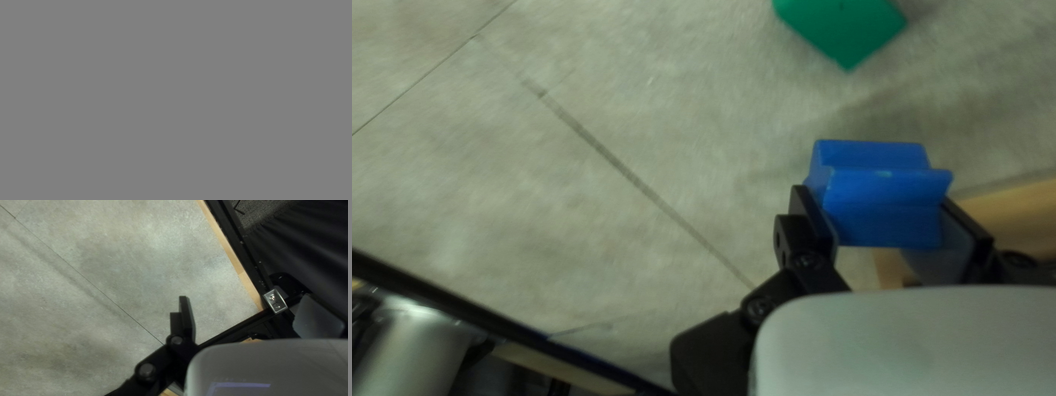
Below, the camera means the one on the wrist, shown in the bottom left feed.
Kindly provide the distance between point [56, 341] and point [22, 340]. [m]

0.051

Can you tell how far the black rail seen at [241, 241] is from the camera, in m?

0.242

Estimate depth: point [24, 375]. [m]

0.361

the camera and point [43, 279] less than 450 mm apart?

Yes

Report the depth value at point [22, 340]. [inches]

12.2

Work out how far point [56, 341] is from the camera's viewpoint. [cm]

31.6

